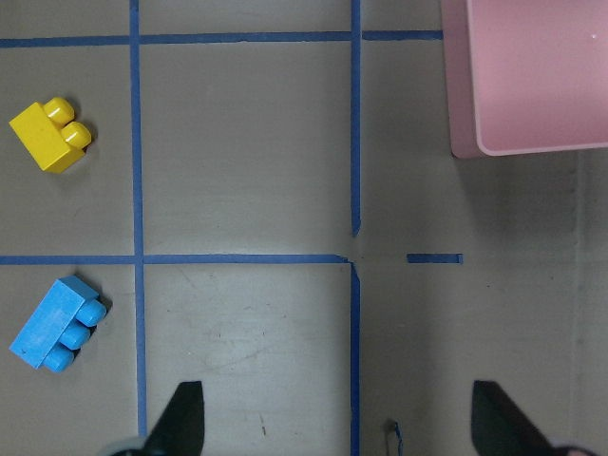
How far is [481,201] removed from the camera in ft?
1.557

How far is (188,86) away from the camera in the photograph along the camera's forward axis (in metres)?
0.480

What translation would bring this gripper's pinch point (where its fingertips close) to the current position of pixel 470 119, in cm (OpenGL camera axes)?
(13.7, 15.8, -24.0)

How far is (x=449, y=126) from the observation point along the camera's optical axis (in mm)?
471

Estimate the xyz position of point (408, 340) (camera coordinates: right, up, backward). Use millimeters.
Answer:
(111, -122, -484)

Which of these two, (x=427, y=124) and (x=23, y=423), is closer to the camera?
(x=427, y=124)

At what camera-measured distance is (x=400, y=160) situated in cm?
47.6

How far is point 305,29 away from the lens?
0.473 m

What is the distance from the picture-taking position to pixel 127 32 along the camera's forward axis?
47.9cm

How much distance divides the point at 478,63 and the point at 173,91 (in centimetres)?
32.8

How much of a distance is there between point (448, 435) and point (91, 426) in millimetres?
403

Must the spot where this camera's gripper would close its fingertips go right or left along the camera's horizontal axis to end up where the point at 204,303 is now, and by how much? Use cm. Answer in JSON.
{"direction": "left", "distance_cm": 12.6}

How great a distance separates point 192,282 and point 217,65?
239 mm

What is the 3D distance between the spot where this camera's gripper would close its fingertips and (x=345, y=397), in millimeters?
354

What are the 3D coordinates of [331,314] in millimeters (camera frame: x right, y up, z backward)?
(27, -94, -486)

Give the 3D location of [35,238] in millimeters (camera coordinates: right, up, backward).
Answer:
(-304, -10, -493)

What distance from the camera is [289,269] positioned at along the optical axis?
0.485 meters

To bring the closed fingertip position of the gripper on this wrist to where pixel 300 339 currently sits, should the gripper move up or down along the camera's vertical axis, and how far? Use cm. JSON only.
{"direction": "down", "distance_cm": 6.4}

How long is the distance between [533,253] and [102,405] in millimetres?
508

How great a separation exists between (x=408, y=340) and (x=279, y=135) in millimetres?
265

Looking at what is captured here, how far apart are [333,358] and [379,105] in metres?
0.280

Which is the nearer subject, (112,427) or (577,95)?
(577,95)

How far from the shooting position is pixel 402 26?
469 mm

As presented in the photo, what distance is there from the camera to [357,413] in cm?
48.9
